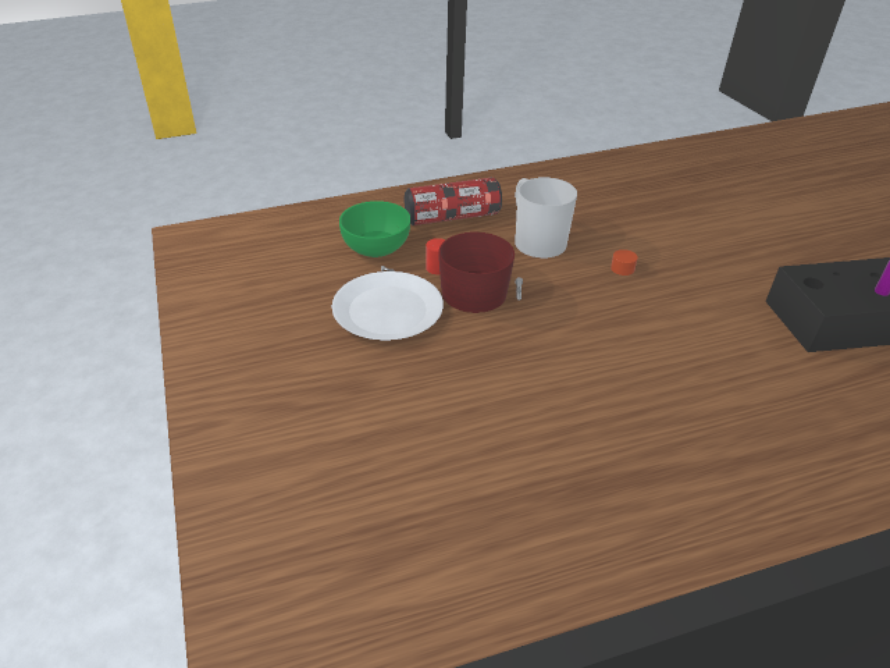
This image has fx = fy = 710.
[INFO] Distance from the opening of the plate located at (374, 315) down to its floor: 1 cm
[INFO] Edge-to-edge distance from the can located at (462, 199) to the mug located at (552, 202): 2 cm
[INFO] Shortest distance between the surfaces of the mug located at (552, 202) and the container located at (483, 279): 7 cm
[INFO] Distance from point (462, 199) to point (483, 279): 21 cm
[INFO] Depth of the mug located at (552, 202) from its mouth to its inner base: 8 cm
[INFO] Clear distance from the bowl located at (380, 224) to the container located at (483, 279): 7 cm
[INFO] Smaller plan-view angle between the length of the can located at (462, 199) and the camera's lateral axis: 15°
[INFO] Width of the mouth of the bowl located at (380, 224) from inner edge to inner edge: 9 cm
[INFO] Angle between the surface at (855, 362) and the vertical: 90°
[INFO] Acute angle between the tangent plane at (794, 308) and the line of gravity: 0°
